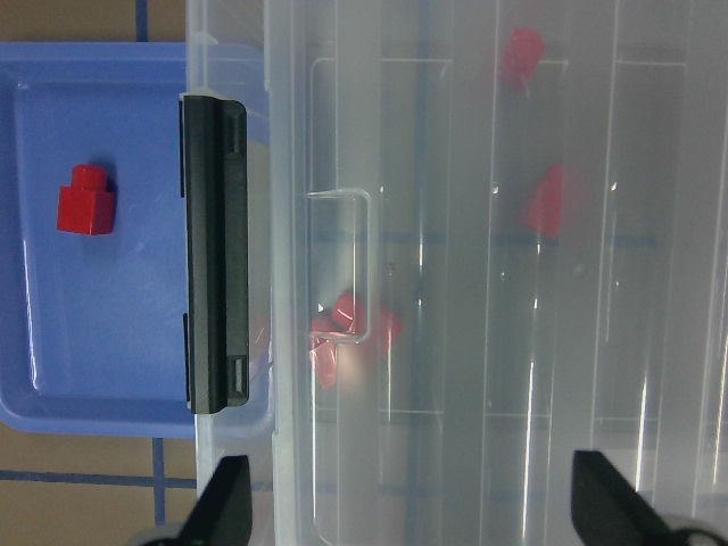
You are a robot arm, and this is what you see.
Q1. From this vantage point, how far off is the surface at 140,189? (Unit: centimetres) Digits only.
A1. 45.9

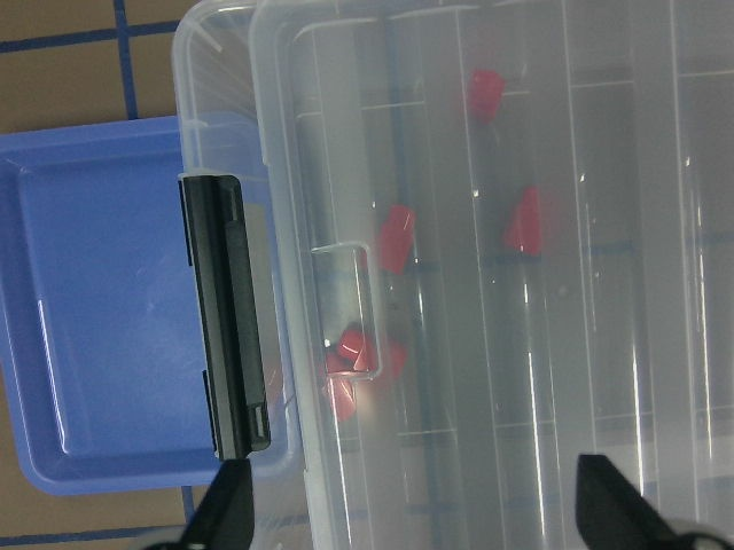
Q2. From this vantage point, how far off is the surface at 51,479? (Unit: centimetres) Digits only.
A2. 49.8

